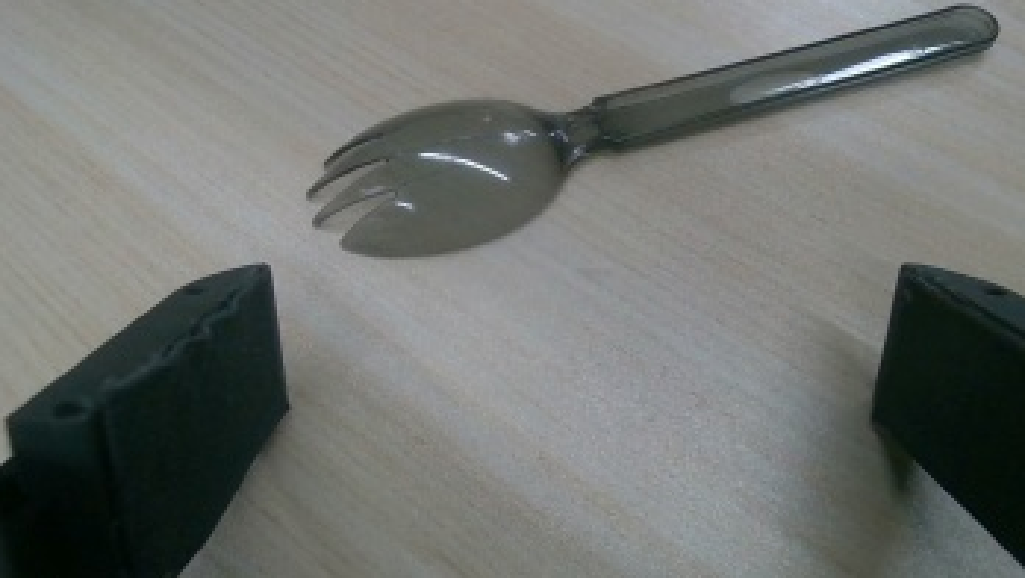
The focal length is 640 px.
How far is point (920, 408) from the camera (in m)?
0.077
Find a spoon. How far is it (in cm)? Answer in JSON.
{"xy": [472, 160], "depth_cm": 12.0}
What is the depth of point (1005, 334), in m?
0.065
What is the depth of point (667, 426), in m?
0.099
